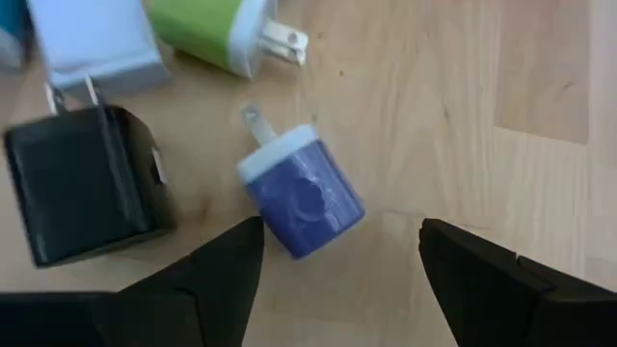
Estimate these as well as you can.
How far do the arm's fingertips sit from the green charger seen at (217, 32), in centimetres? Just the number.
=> 7.7
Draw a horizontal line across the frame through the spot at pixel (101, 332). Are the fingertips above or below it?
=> above
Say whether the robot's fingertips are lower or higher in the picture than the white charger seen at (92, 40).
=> lower
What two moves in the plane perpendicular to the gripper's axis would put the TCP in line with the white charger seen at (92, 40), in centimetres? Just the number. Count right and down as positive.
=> (-8.3, -6.2)
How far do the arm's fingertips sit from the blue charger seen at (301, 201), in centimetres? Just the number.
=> 2.4
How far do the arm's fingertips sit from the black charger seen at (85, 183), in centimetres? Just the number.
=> 7.7
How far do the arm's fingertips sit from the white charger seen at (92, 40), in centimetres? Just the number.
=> 10.5
